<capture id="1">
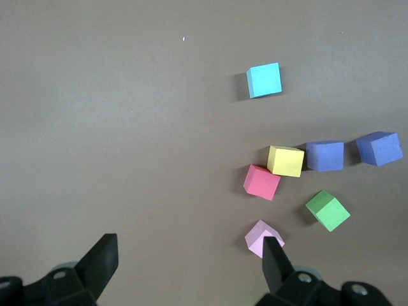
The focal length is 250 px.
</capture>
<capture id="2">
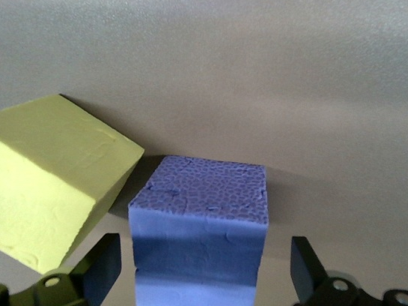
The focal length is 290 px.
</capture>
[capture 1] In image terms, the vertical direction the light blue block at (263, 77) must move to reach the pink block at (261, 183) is down.
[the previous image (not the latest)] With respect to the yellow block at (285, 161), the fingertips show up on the left side of the frame.
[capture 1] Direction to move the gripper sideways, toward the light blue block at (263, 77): right.
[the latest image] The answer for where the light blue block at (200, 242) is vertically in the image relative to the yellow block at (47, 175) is down.
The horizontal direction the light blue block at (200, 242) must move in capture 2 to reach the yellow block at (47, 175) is left.
